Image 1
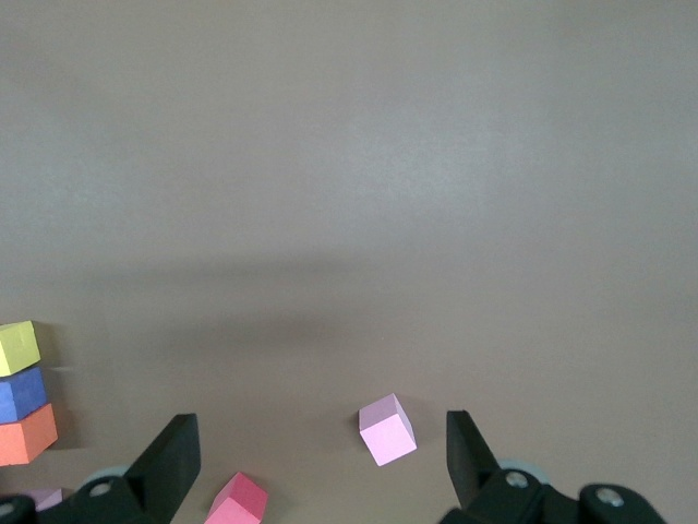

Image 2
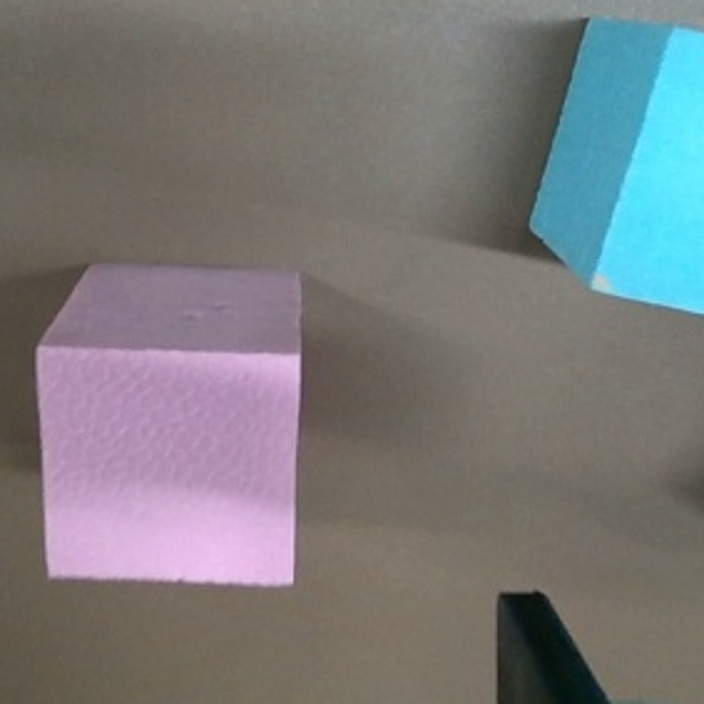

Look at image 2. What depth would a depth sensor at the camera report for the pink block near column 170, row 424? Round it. That's 21 cm.
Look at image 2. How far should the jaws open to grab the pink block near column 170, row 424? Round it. I'd say 6 cm.
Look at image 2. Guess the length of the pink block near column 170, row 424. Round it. Somewhere around 8 cm.
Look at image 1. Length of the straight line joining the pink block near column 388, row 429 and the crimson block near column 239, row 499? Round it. That's roughly 24 cm.
